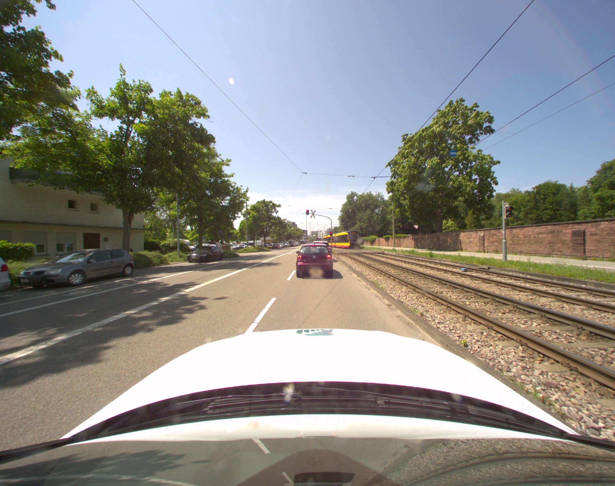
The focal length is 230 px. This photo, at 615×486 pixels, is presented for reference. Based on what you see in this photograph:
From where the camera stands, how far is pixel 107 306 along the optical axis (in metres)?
5.71

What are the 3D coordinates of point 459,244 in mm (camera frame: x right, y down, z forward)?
(15045, 323, 23393)

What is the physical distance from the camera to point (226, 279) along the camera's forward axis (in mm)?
9449

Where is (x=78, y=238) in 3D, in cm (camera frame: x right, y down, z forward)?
(-1965, -26, 1938)

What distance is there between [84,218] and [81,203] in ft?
4.23

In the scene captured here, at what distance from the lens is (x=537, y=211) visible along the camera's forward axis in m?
62.3

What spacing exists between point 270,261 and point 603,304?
16846mm

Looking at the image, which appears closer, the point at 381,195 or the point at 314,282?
the point at 314,282

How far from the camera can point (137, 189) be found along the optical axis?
14.5 meters

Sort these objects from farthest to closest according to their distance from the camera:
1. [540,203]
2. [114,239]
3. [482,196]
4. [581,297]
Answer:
[540,203], [482,196], [114,239], [581,297]

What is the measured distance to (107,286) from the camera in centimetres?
910

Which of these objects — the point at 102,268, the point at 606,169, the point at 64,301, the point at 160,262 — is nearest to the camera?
the point at 64,301

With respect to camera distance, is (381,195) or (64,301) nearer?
(64,301)

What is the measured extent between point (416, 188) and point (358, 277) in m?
18.6

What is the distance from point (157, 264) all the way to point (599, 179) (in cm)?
7113

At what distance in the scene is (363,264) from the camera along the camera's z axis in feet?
50.8

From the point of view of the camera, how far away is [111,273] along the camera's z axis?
36.2 feet

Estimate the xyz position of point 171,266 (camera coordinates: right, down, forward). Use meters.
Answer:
(-10.66, 1.85, 17.54)

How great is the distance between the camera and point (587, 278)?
7.41 meters

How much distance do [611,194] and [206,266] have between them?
63.1m

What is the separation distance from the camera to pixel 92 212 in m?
20.6

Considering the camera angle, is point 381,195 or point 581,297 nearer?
point 581,297

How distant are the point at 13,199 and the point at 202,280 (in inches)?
695
